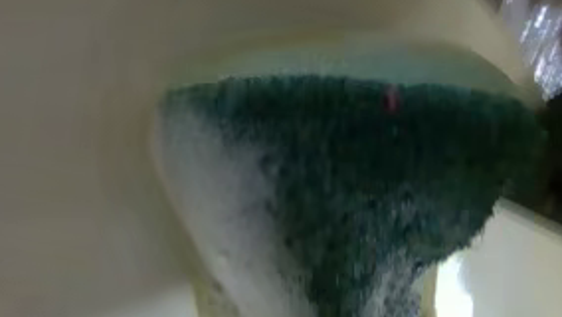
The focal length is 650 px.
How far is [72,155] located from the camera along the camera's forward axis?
0.100 m

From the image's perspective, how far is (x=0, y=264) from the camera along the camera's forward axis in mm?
98

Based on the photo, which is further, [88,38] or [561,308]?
[561,308]

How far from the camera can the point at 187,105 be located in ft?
0.265

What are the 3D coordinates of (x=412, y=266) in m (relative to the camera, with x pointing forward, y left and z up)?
(0.084, -0.017, -0.014)

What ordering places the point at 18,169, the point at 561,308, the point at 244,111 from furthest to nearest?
1. the point at 561,308
2. the point at 18,169
3. the point at 244,111

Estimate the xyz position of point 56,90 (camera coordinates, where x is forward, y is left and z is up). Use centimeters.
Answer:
(9.9, 3.3, 1.0)

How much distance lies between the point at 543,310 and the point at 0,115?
121 millimetres

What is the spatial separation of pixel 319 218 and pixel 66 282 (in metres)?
0.045

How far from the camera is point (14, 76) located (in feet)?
0.319

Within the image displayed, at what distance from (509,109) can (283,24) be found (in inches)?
1.62

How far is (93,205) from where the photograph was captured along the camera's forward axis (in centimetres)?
10.2

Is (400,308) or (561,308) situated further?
(561,308)

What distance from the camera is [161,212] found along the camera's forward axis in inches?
4.15

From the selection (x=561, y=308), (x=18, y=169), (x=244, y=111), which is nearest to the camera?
(x=244, y=111)

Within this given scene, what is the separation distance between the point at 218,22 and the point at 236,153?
0.032 meters

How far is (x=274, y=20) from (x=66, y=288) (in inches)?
2.06

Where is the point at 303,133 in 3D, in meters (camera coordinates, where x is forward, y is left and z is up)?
(0.076, -0.003, 0.003)

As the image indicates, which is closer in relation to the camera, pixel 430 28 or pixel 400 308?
pixel 400 308

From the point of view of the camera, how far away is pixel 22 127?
0.097 metres

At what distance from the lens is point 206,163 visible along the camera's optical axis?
0.081 metres

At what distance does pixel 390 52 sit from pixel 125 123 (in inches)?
1.74

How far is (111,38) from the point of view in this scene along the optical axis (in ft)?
0.332
